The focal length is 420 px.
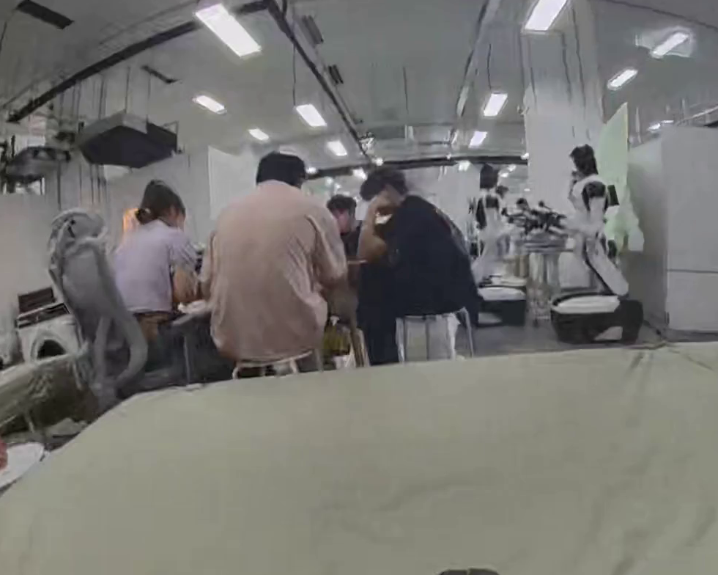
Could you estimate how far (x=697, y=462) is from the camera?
40.1 cm

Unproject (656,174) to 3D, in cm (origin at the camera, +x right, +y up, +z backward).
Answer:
(229.6, 107.8, -278.1)

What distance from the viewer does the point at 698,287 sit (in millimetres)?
2572

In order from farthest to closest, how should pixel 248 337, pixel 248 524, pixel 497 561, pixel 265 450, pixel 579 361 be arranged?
pixel 248 337 > pixel 579 361 > pixel 265 450 > pixel 248 524 > pixel 497 561

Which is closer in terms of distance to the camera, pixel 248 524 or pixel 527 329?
pixel 248 524

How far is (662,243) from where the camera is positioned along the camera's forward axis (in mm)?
2731

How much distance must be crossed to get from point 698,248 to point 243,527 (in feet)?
11.666

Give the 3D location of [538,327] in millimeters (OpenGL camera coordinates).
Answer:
(1618, -322, -3530)

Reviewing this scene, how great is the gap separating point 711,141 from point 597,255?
57.16 inches

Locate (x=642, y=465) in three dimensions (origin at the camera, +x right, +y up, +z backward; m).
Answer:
(0.376, -0.225, -0.428)

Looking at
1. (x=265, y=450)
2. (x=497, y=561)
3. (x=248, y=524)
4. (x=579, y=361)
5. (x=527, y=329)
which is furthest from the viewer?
(x=527, y=329)

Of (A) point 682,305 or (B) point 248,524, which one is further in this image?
(A) point 682,305

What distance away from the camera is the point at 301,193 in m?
1.555

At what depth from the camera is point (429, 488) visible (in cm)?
47.3

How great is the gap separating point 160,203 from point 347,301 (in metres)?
0.997

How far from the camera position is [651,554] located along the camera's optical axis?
0.268 metres

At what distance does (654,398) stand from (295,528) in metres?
0.685

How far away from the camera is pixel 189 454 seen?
68.2 cm

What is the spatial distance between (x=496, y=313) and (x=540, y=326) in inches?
16.88

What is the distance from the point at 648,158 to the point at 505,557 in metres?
3.660

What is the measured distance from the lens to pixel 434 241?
6.546ft

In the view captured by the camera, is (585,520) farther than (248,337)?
No

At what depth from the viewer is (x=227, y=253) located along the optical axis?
1449 millimetres
